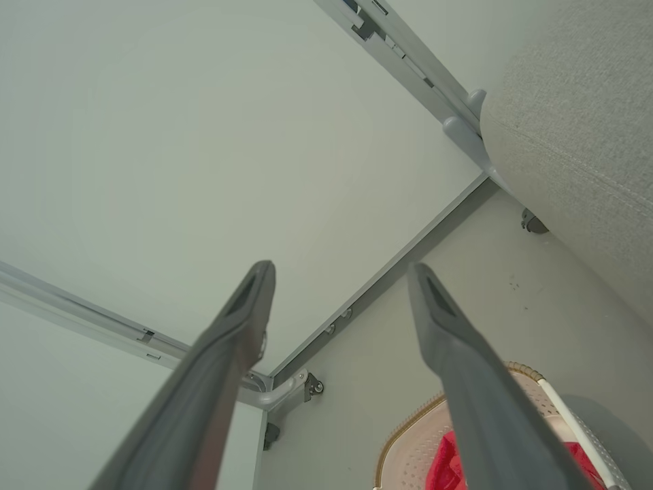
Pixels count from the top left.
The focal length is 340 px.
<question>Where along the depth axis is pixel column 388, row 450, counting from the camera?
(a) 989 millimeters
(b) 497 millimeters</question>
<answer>(b) 497 millimeters</answer>
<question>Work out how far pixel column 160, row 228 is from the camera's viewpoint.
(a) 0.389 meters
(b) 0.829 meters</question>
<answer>(b) 0.829 meters</answer>
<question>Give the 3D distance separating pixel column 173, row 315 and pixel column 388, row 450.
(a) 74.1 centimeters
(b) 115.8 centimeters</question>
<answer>(a) 74.1 centimeters</answer>
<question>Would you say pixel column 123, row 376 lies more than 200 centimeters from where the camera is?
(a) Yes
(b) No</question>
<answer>(b) No</answer>
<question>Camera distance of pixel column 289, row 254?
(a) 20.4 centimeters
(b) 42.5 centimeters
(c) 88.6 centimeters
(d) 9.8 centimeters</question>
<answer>(c) 88.6 centimeters</answer>
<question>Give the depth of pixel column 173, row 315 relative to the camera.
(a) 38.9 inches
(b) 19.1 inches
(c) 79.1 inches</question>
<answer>(a) 38.9 inches</answer>
